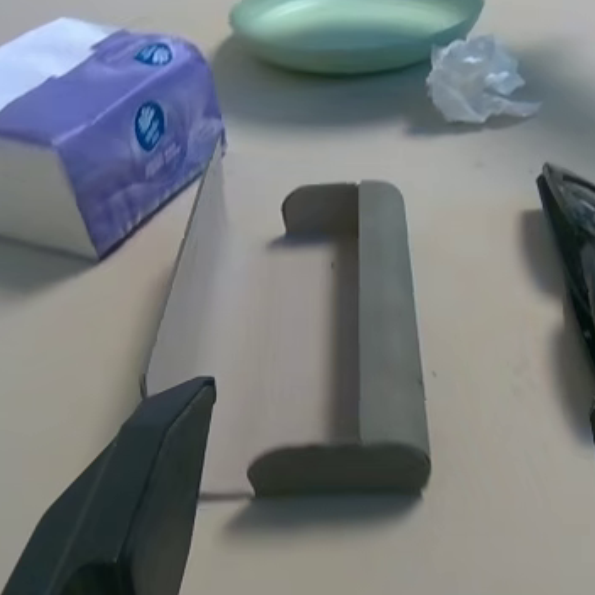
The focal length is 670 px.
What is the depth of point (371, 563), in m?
0.208
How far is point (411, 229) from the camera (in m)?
0.335
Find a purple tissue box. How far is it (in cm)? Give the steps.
Pixel: (85, 154)
Edge pixels: (50, 78), (118, 243)
Apparent size = √((118 − 50)² + (243 − 78)²) = 178 px
True size ≈ 8.6 cm
Depth = focal length × true size / apparent size = 670 × 8.6 / 178 = 32.4 cm
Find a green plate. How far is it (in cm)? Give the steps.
Pixel: (306, 22)
Edge pixels: (230, 19), (464, 34)
Apparent size = √((464 − 230)² + (34 − 19)²) = 234 px
True size ≈ 17.9 cm
Depth = focal length × true size / apparent size = 670 × 17.9 / 234 = 51.3 cm
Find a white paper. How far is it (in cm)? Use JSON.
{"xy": [48, 51], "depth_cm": 34.9}
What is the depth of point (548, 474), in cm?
22.6
